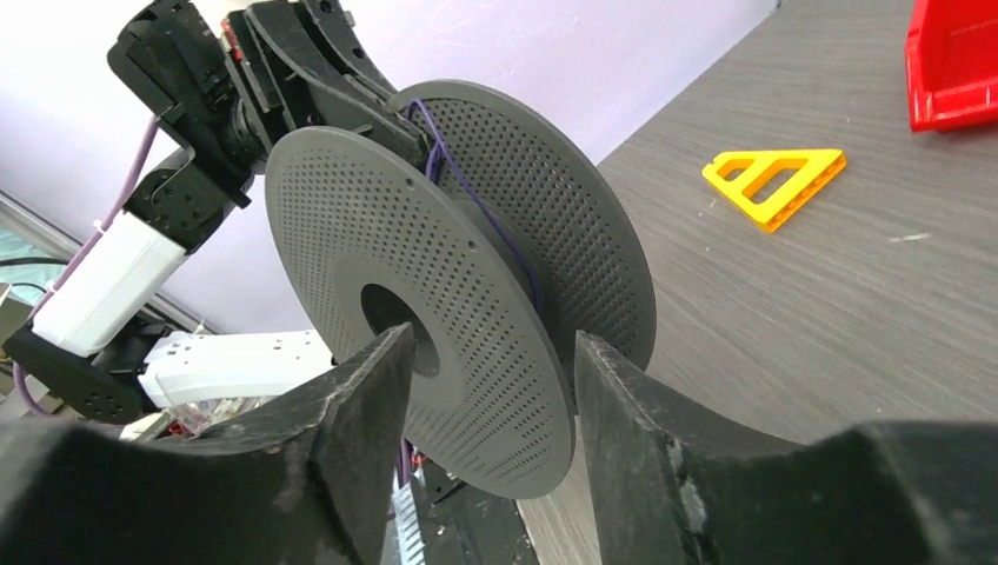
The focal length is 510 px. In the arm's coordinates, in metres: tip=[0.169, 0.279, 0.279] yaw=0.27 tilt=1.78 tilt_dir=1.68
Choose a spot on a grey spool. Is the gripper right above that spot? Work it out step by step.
Grey spool: pixel (390, 259)
Spot straight below the gripper: below the image
Offset right in the image ≈ -0.039 m
Offset up in the image ≈ 0.058 m
Image right, in the arm's axes = (cos(yaw), sin(yaw)) = (cos(0.27), sin(0.27)) = (0.964, 0.267)
Image up, in the arm's axes = (-sin(yaw), cos(yaw)) = (-0.267, 0.964)
Move = offset right · image right + offset up · image up = -0.039 · (0.964, 0.267) + 0.058 · (-0.267, 0.964) = (-0.053, 0.045) m
New position = tip + move = (0.169, 0.279) + (-0.053, 0.045) = (0.116, 0.324) m
Distance to move = √((-0.053)² + 0.045²) = 0.070 m
Lined up (within 0.02 m)? 0.070 ≥ 0.02, so no
